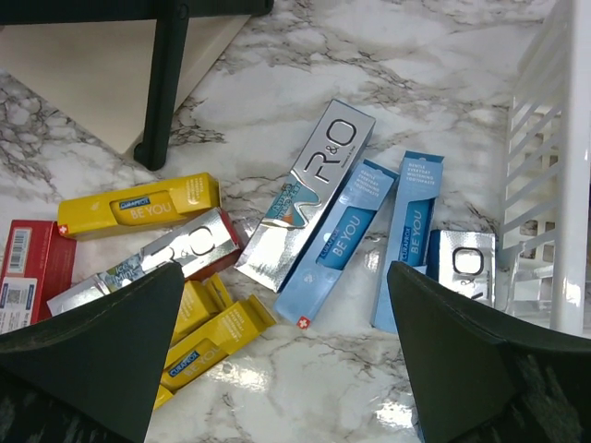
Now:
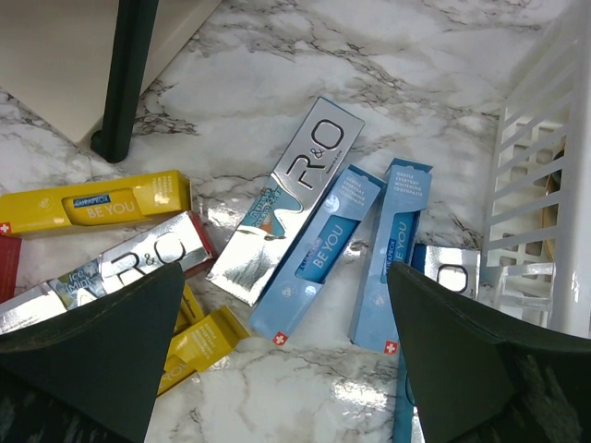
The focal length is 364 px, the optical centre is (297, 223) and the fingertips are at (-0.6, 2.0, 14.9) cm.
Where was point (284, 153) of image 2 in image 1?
[302, 152]
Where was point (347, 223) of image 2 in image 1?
[364, 214]
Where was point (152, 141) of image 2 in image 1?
[186, 150]
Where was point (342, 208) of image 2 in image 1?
[358, 200]
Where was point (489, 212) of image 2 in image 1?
[503, 198]
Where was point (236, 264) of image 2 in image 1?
[261, 253]
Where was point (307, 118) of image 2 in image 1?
[322, 119]
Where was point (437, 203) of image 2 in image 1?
[452, 193]
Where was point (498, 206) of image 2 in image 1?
[510, 190]
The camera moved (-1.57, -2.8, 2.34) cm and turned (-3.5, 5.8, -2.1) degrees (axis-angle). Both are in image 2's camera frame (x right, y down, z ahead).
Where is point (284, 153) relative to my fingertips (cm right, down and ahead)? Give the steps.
In image 1: (302, 152)
Lens distortion: small
Corrected for the turn = (302, 152) rotated by (3.5, -5.8, 2.1) degrees = (268, 128)
Parallax in y = 128 - 153 = -25 px
Pixels from centre = 128 - 223 = -95 px
Depth = (focal length * move down - pixels from centre * move ahead) / parallax = (364 * (-2.8) - (-95) * 2.34) / (-25) = (-1019.2 - (-222.3)) / (-25) = -796.9 / (-25) = 31.9 cm
Right of the camera = (x - centre x) * depth / focal length = (284 - 297) * 31.9 / 364 = -1.1 cm
Down from the camera = (y - centre y) * depth / focal length = (153 - 223) * 31.9 / 364 = -6.1 cm
Offset = (right, down, depth) - fingertips = (-1.1, -6.1, 31.9) - (-0.6, 2.0, 14.9) = (-0.5, -8.1, 17.0) cm
Would closing now pinch that exact spot? no
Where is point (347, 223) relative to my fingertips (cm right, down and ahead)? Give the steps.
In image 1: (364, 214)
Lens distortion: small
Corrected for the turn = (364, 214) rotated by (3.5, -5.8, 2.1) degrees = (327, 194)
Parallax in y = 194 - 223 = -29 px
Pixels from centre = 194 - 223 = -29 px
Depth = (focal length * move down - pixels from centre * move ahead) / parallax = (364 * (-2.8) - (-29) * 2.34) / (-29) = (-1019.2 - (-67.86)) / (-29) = -951.34 / (-29) = 32.8 cm
Right of the camera = (x - centre x) * depth / focal length = (347 - 297) * 32.8 / 364 = 4.5 cm
Down from the camera = (y - centre y) * depth / focal length = (223 - 223) * 32.8 / 364 = 0.0 cm
Offset = (right, down, depth) - fingertips = (4.5, 0.0, 32.8) - (-0.6, 2.0, 14.9) = (5.1, -2.0, 17.9) cm
Would closing now pinch that exact spot? no
